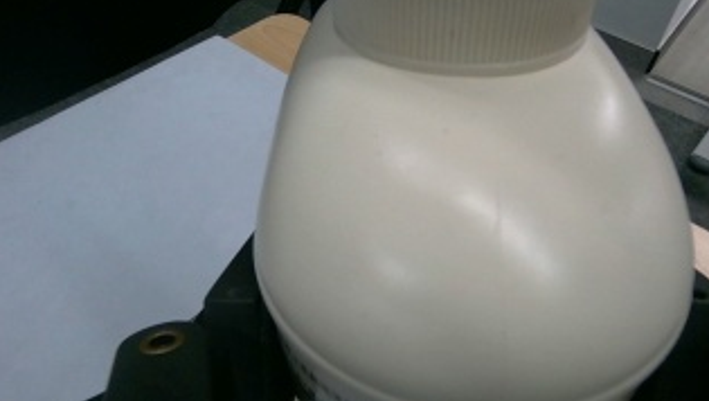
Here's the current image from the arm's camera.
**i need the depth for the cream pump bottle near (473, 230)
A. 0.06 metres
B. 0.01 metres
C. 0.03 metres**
A

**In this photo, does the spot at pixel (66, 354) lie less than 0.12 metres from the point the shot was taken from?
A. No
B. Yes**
A

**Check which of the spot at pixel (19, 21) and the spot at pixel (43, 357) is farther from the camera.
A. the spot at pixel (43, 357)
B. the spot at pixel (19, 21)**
B

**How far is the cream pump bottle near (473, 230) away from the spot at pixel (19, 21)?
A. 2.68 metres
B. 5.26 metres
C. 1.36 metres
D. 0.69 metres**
C

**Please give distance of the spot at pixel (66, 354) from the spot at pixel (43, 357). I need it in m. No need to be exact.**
0.01 metres.

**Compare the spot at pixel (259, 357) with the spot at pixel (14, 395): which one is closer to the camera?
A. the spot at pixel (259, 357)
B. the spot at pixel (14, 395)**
A

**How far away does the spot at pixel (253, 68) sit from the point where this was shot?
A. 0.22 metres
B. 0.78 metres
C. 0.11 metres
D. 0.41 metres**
D

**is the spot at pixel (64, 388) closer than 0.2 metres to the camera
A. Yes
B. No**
B

